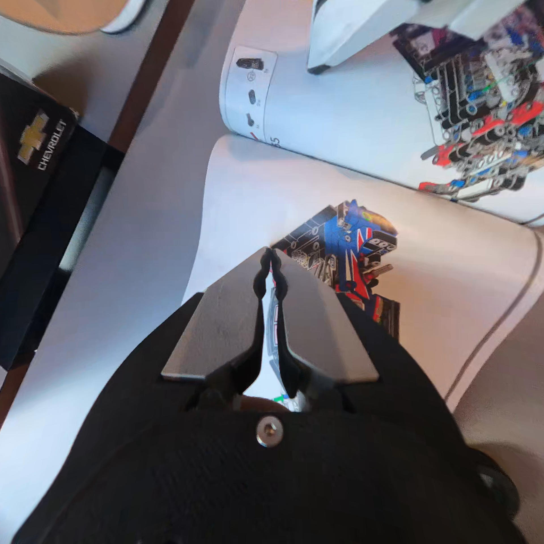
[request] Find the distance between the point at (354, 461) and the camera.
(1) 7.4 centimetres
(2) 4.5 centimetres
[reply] (2)
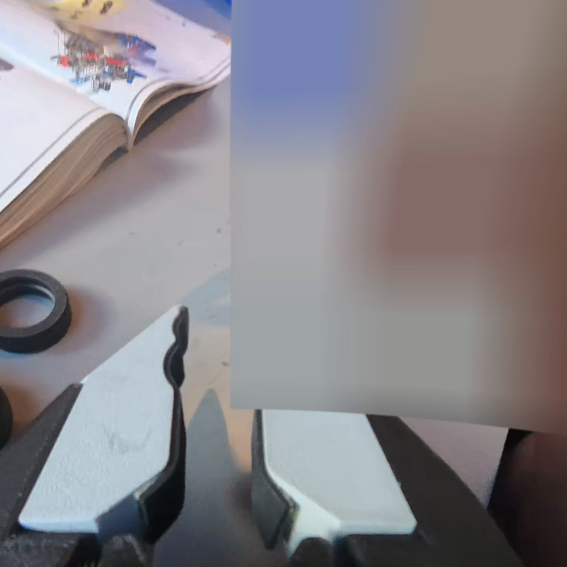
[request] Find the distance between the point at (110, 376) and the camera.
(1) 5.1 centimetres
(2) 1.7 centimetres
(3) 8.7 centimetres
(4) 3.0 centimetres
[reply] (3)
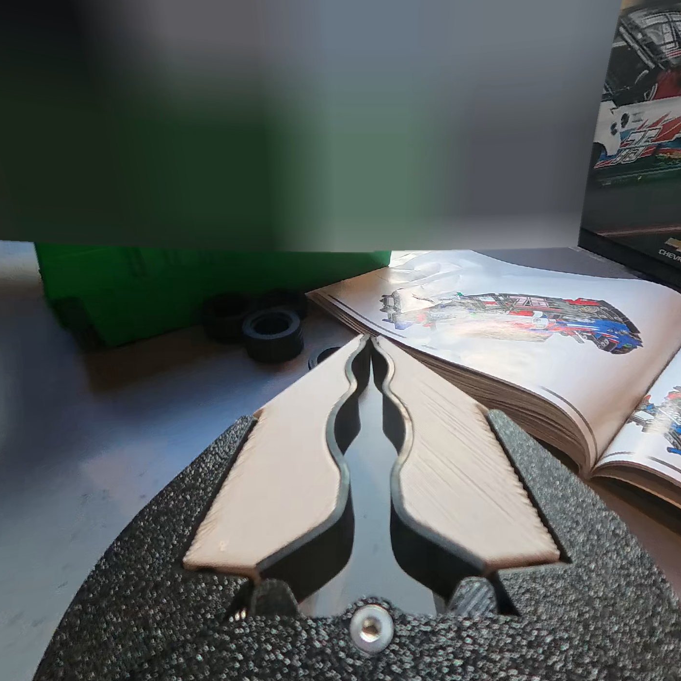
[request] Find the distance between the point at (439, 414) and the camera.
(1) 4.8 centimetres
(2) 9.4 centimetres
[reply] (2)
